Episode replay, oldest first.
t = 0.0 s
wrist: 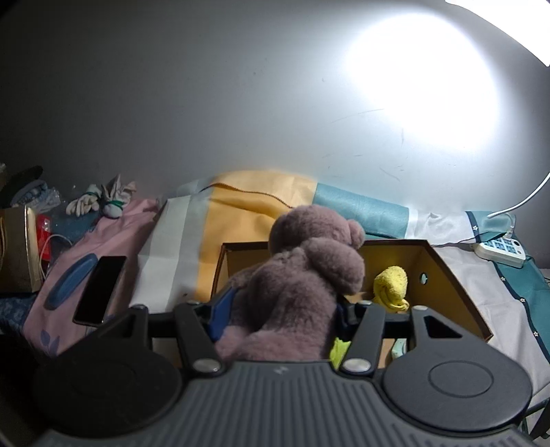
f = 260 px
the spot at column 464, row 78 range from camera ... 0.403 m
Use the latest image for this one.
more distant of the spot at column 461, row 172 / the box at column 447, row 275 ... the spot at column 461, row 172
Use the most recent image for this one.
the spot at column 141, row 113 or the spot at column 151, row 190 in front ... the spot at column 141, row 113
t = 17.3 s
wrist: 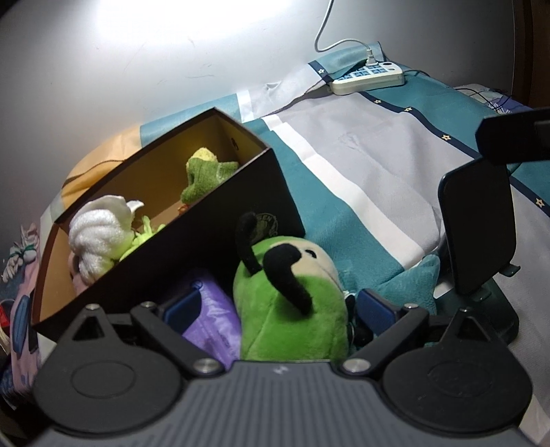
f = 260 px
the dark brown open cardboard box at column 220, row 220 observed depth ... 0.200 m
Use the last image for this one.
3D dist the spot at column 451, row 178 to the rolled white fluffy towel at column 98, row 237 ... 0.318 m
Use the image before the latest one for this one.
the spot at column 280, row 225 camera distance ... 0.165 m
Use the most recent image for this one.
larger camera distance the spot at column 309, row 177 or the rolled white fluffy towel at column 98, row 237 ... the spot at column 309, row 177
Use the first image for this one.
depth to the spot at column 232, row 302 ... 0.126 m
